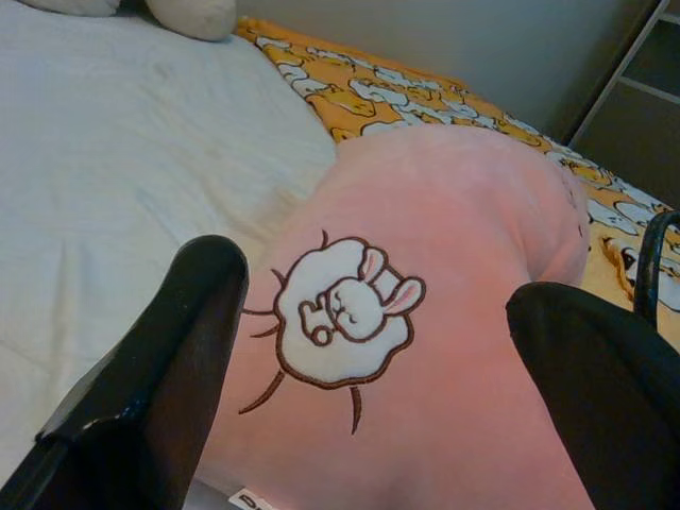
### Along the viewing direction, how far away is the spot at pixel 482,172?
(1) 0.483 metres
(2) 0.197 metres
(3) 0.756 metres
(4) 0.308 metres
(4) 0.308 metres

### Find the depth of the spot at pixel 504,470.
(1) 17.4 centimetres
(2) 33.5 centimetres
(1) 17.4 centimetres

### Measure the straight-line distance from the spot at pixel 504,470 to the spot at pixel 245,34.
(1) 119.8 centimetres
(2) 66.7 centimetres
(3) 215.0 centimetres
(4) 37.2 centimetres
(1) 119.8 centimetres

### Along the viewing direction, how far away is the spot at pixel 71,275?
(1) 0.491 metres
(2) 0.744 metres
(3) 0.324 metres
(3) 0.324 metres

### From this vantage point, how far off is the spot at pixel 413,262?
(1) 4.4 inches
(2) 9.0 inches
(2) 9.0 inches

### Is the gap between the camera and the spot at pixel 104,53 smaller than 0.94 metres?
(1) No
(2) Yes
(2) Yes

